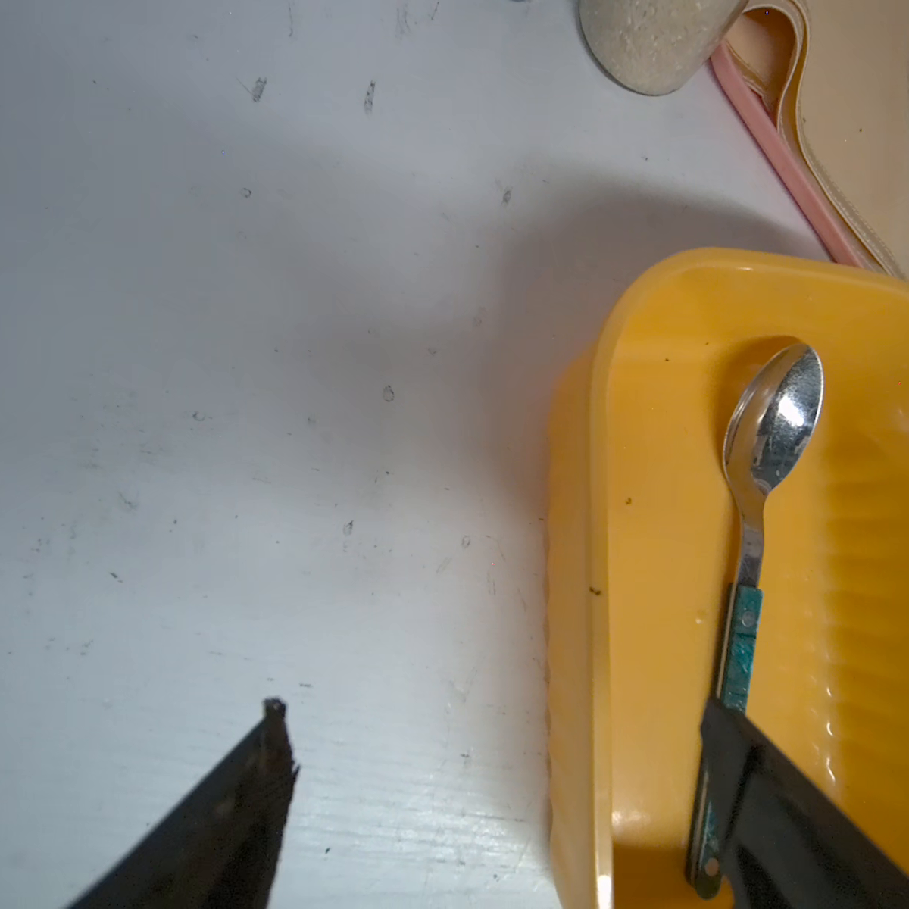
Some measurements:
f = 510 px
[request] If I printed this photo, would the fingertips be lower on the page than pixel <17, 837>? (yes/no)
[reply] No.
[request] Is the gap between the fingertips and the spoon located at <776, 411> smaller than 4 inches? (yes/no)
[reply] No.
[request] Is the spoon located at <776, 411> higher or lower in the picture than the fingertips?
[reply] Higher.
